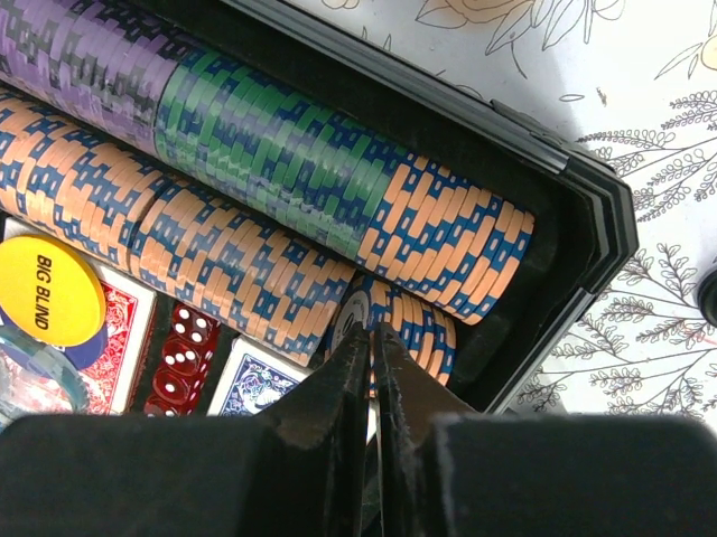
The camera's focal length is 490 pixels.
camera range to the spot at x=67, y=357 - 8.1 inches.
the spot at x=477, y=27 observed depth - 6.0 inches.
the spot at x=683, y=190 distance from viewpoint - 6.1 inches.
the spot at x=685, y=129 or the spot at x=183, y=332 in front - The spot at x=685, y=129.
